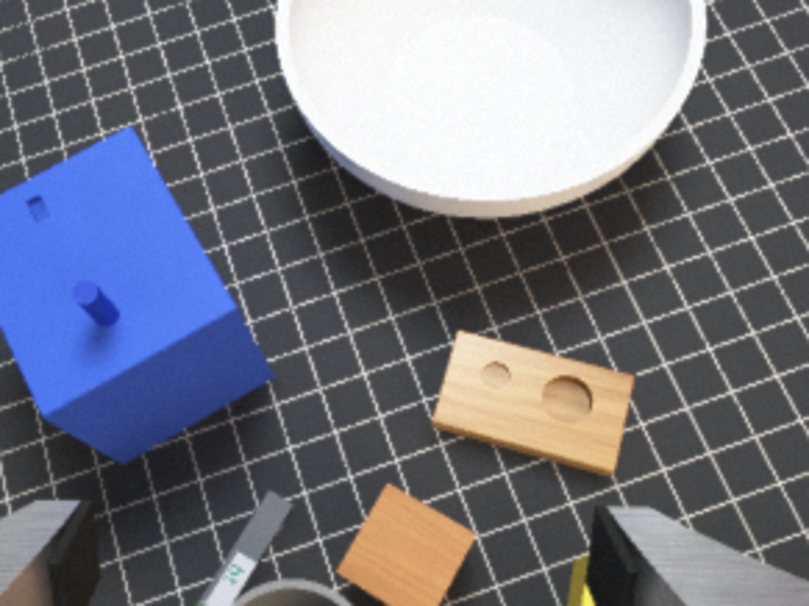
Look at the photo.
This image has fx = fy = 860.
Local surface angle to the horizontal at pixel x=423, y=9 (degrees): 32 degrees
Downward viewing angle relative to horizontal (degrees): 69 degrees
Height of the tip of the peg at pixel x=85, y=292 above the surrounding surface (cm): 1.9 centimetres
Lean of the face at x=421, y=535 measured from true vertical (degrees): 90 degrees
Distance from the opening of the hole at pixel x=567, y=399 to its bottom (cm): 0.6 centimetres
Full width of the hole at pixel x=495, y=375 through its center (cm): 1.1 centimetres
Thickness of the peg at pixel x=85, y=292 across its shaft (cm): 0.8 centimetres
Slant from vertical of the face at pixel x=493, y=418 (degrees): 89 degrees
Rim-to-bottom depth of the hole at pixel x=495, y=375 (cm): 0.3 centimetres
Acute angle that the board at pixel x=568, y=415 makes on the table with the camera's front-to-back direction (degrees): 72 degrees
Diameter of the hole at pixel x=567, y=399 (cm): 1.9 centimetres
